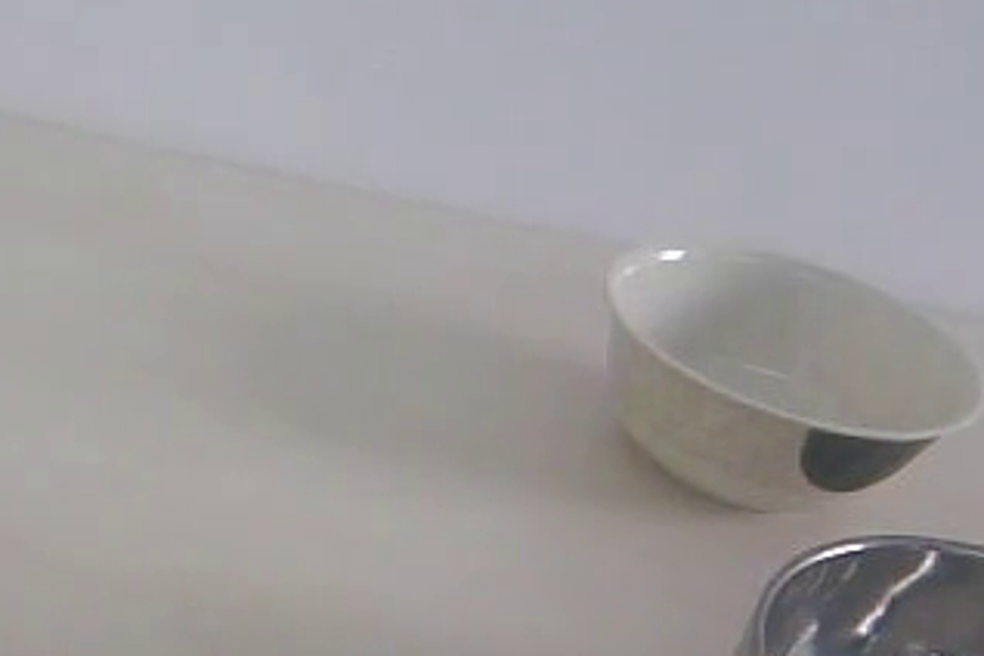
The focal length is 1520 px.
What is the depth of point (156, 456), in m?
0.467
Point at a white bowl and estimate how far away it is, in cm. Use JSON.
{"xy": [837, 388], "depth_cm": 53.2}
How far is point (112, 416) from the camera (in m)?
0.483
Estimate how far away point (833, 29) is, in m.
0.609
